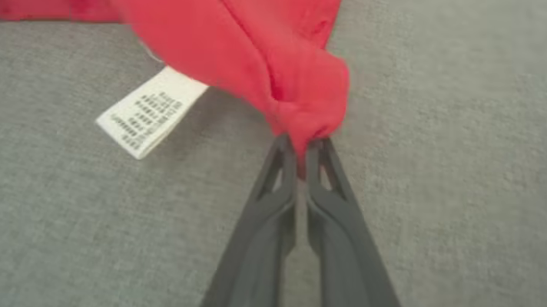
- nearer of the surface at (97, 94) and the surface at (95, 270): the surface at (95, 270)
- range to the surface at (358, 127): 16 cm
- more distant of the surface at (75, 80) / the surface at (394, 257): the surface at (75, 80)
